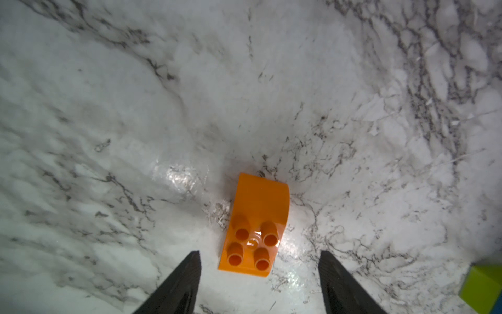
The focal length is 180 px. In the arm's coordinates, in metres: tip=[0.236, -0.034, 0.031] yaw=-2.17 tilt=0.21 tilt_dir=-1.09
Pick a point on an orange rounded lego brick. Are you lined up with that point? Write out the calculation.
Orange rounded lego brick: pixel (254, 226)
Where the gripper would land: (256, 256)
Gap right in the picture ≈ -0.001 m
Gap up in the picture ≈ 0.017 m
Picture right, in the arm's axes = (cos(yaw), sin(yaw)) = (cos(-2.17), sin(-2.17)) = (-0.564, -0.826)
Picture up, in the arm's axes = (-sin(yaw), cos(yaw)) = (0.826, -0.564)
Move = gap right × picture right + gap up × picture up = -0.001 × (-0.564, -0.826) + 0.017 × (0.826, -0.564) = (0.015, -0.009) m
Target = tip + move = (0.236, -0.034) + (0.015, -0.009) = (0.251, -0.043) m
Distance to move = √(0.015² + (-0.009)²) = 0.017 m
Lined up (within 0.02 m)? 0.017 < 0.02, so yes
